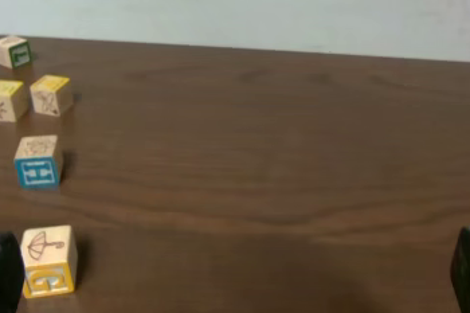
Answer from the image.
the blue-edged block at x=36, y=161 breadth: 4 cm
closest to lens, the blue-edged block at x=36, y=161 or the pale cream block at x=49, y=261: the pale cream block
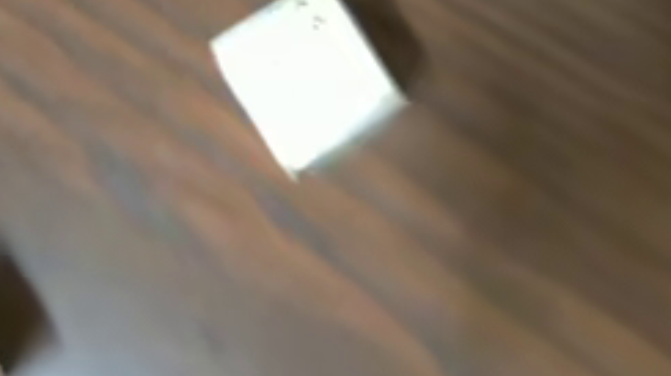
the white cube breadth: 3 cm
